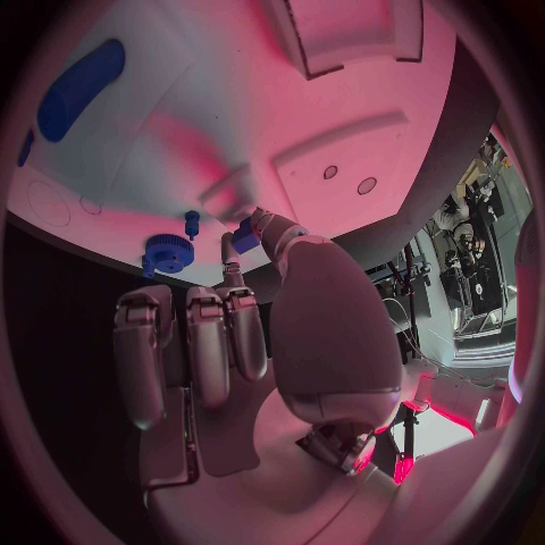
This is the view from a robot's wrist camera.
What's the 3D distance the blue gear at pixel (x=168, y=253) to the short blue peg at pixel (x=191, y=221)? About 5.3 cm
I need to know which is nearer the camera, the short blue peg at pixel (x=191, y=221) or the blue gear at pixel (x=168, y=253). The short blue peg
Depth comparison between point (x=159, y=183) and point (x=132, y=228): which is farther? Point (x=132, y=228)
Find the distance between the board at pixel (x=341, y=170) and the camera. About 11.1 cm
